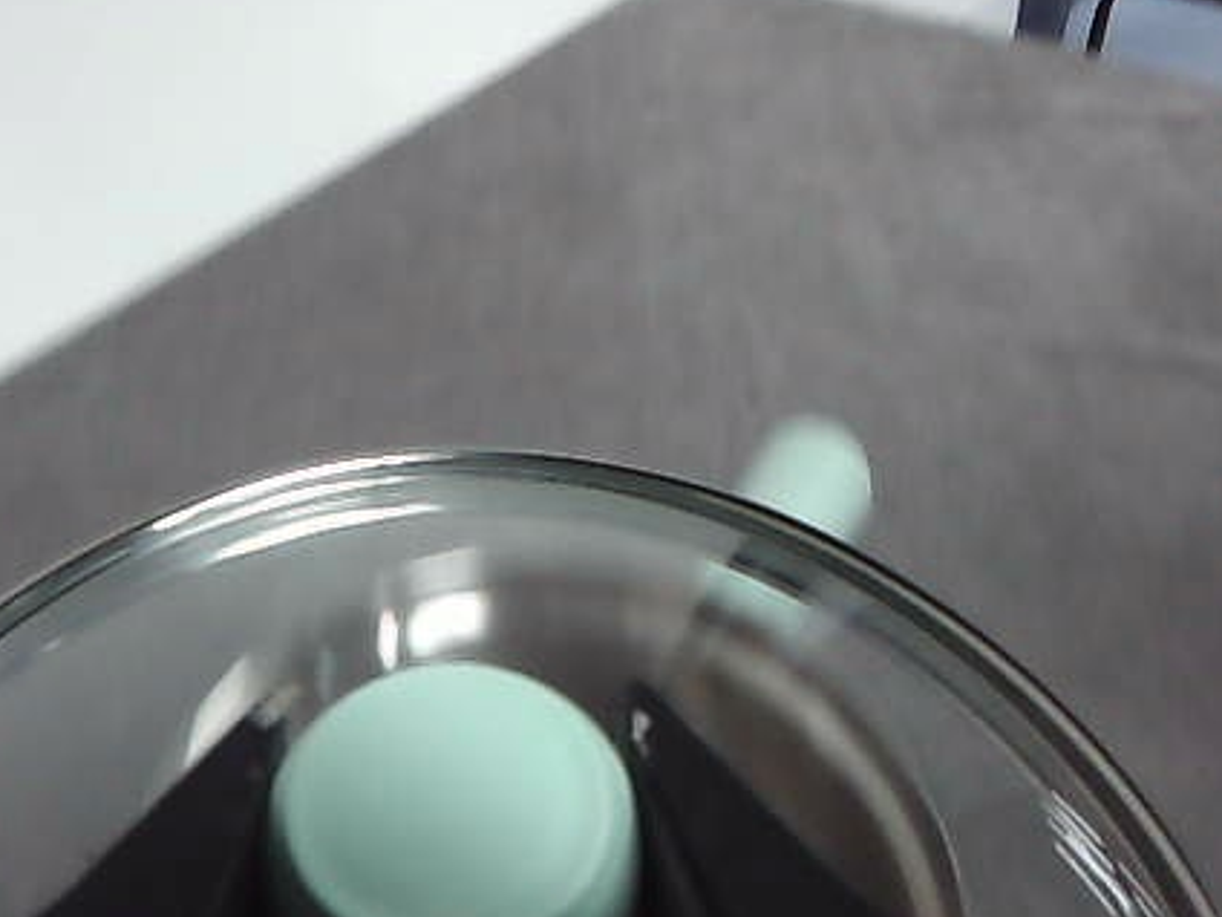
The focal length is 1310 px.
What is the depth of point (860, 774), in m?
0.171
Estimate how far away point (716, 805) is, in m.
0.096
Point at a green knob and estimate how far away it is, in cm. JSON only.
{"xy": [451, 811], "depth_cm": 10.3}
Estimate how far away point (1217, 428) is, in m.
0.519
